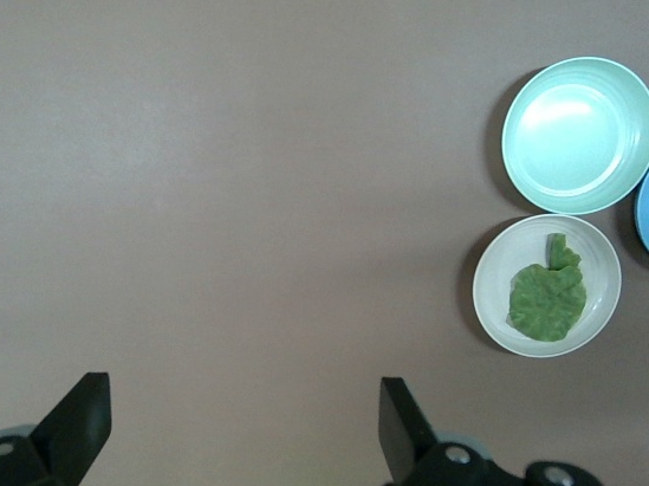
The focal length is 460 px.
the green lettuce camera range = 62.3 cm
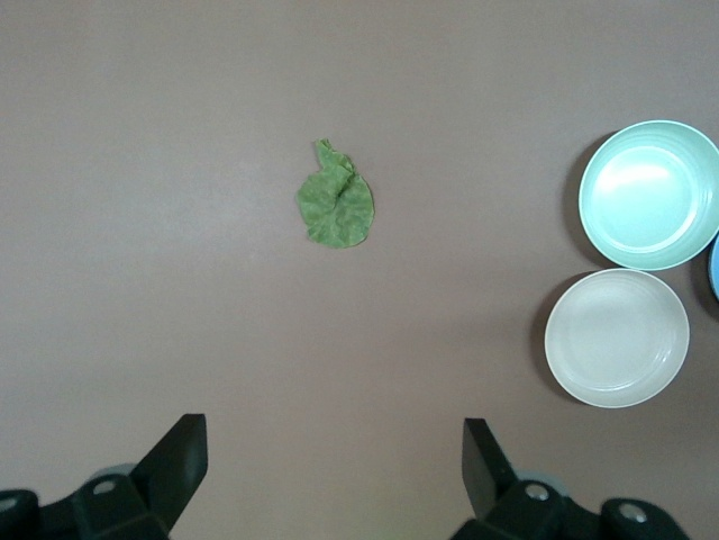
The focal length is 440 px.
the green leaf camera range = 60.3 cm
